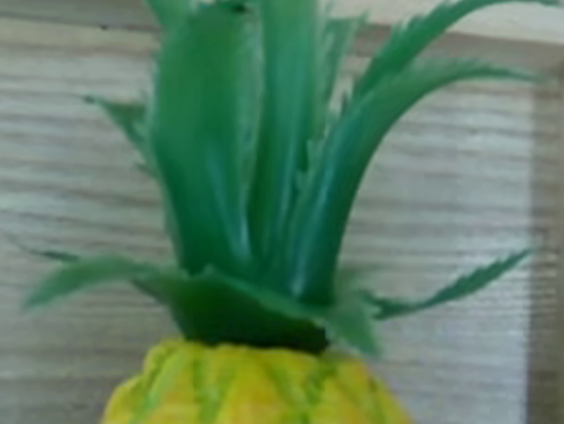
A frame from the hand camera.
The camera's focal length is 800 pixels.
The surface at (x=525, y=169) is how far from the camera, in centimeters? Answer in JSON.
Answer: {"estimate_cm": 16.5}
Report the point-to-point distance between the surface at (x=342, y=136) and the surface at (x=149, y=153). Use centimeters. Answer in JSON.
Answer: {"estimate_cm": 2.6}
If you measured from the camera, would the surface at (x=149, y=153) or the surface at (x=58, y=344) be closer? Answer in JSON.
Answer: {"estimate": "surface at (x=149, y=153)"}
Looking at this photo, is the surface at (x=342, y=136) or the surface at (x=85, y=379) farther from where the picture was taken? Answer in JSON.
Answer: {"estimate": "surface at (x=85, y=379)"}
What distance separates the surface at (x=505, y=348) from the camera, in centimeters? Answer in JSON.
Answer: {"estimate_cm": 15.7}
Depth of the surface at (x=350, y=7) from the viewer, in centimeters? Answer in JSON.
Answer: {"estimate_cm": 15.5}
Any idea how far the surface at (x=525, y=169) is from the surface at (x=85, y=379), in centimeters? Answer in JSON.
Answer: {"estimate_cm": 9.8}
